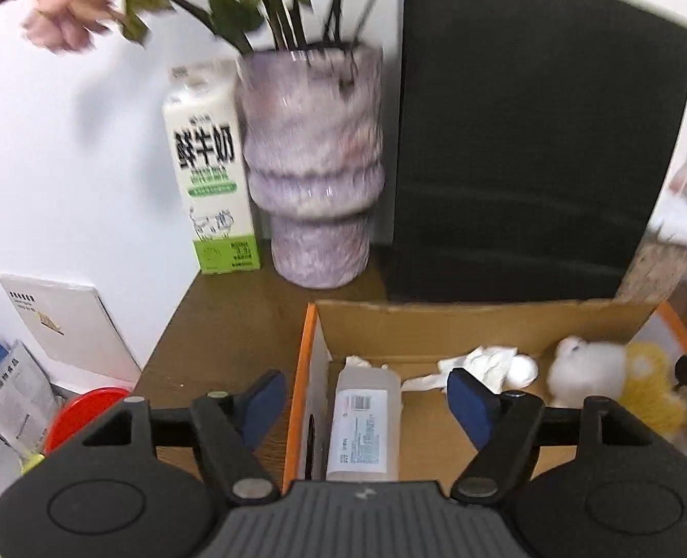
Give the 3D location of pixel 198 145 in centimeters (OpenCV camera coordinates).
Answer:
(-13.9, -12.7, 33.3)

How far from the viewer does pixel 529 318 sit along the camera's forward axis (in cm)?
28.6

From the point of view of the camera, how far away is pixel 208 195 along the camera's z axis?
0.37m

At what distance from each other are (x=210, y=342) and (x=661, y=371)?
40.7cm

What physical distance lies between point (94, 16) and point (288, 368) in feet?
1.04

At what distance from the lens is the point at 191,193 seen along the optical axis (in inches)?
14.32

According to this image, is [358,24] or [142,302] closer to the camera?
[358,24]

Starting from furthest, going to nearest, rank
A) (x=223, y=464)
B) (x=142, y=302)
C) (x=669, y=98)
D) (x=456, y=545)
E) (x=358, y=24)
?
(x=142, y=302) → (x=358, y=24) → (x=669, y=98) → (x=223, y=464) → (x=456, y=545)

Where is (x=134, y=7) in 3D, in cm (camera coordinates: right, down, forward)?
(-15.4, -19.3, 19.3)

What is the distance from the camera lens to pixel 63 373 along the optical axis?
963 mm

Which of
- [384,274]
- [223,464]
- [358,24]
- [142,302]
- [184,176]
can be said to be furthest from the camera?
[142,302]

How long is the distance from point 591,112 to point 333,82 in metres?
0.21

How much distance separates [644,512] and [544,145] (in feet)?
0.98

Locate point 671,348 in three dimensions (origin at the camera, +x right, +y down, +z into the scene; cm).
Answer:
(29.4, 6.3, 24.8)

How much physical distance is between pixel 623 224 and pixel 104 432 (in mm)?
400

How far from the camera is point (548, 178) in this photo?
0.29 m

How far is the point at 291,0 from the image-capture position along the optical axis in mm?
224

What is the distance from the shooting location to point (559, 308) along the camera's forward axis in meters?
0.28

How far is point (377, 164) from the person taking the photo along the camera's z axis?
0.34 metres

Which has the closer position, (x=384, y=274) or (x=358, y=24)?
(x=358, y=24)

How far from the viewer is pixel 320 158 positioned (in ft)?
0.98

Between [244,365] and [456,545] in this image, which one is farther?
[244,365]

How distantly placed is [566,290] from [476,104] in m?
0.21
